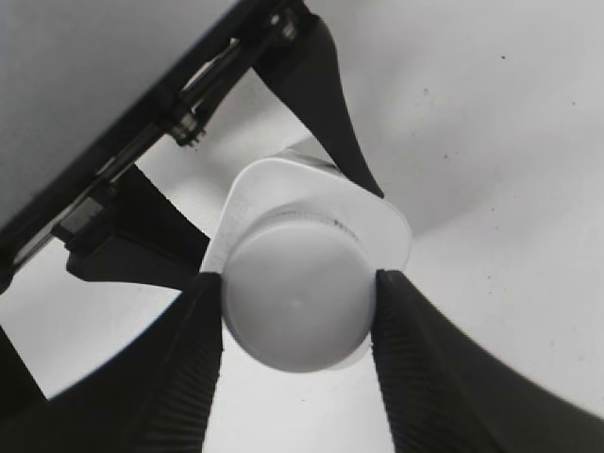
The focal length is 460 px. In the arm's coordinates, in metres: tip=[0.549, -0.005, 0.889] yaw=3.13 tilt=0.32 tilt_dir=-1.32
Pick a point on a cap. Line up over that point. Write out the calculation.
Cap: at (296, 301)
Spot straight below the gripper: (299, 306)
Gap right in the image: about 0.000 m
Gap up in the image: about 0.003 m
Image right, in the arm's axes = (cos(yaw), sin(yaw)) = (cos(3.13), sin(3.13)) = (-1.000, 0.012)
Image up, in the arm's axes = (-sin(yaw), cos(yaw)) = (-0.012, -1.000)
Move = gap right * image right + gap up * image up = 0.000 * (-1.000, 0.012) + 0.003 * (-0.012, -1.000) = (0.000, -0.003) m
New position = tip + move = (0.549, -0.005) + (0.000, -0.003) = (0.549, -0.008) m
Length of the move = sqrt(0.000^2 + (-0.003)^2) = 0.003 m
Already lined up (within 0.02 m)? 0.003 < 0.02, so yes
